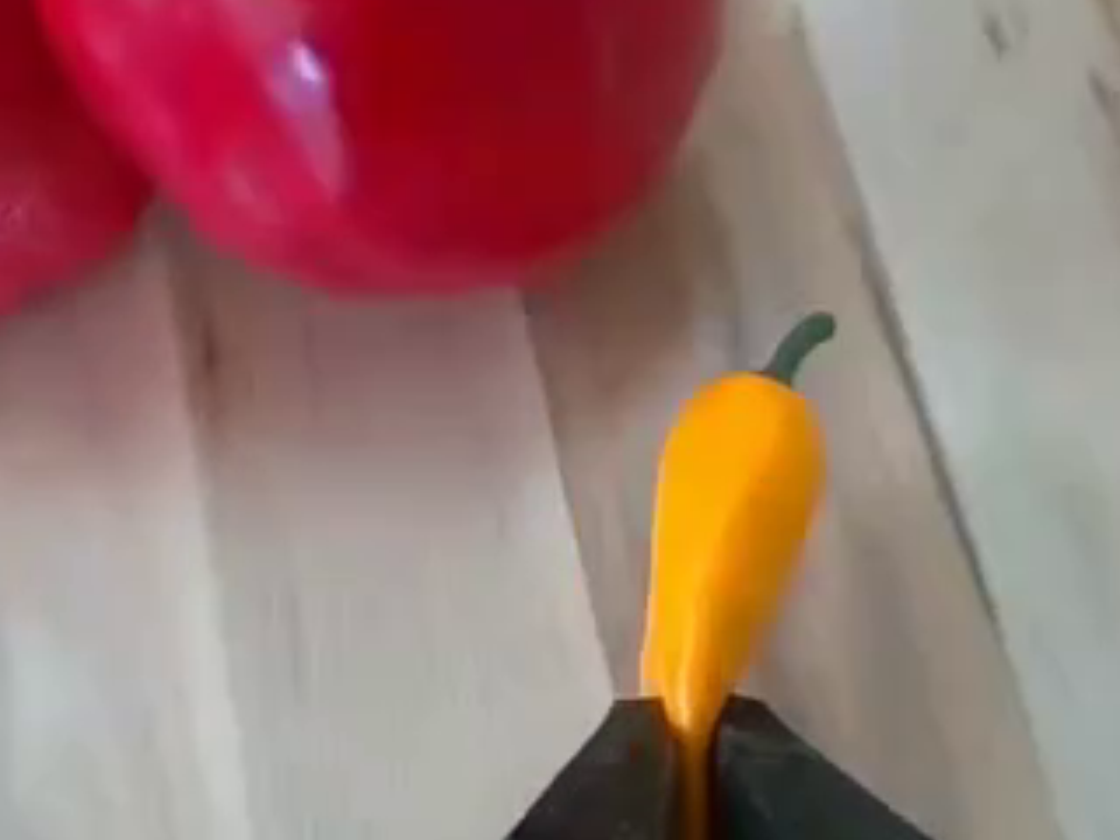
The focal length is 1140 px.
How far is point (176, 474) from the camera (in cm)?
13.8
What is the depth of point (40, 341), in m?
0.144
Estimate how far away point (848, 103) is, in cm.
13.9
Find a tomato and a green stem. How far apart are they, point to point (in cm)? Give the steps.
Tomato: at (397, 92), depth ≈ 9.1 cm
Green stem: at (817, 323), depth ≈ 13.2 cm
Gap in the image plane ≈ 4.3 cm
Depth gap = 13.2 - 9.1 = 4.1 cm
Total distance = sqrt(gap in the image plane^2 + depth gap^2) = sqrt(4.3^2 + 4.1^2) = 5.9 cm
